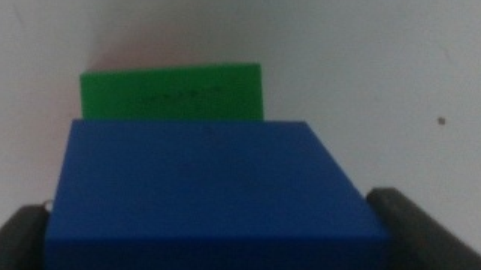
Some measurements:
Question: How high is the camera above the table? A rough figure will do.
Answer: About 28 cm.

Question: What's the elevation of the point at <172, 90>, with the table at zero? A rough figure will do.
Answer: About 8 cm.

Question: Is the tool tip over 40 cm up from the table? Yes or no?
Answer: No.

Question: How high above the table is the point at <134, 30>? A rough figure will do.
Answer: About 0 cm.

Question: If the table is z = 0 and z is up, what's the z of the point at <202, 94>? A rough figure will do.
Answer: About 9 cm.

